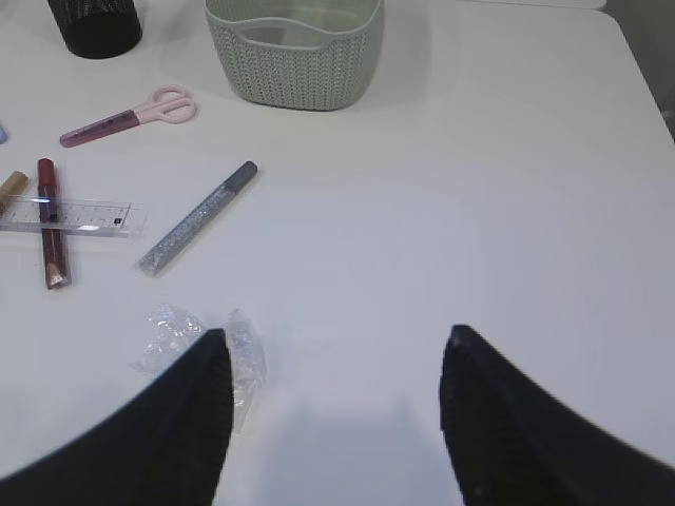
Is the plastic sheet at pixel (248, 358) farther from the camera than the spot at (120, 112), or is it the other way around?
The spot at (120, 112)

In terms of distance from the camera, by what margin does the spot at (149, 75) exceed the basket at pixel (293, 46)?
3.7 inches

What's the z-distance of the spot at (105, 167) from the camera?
17.7 inches

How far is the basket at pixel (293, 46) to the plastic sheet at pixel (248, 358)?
10.1 inches

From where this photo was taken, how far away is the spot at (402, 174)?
17.8 inches

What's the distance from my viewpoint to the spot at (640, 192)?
17.6 inches

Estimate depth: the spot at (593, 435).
3.0 inches

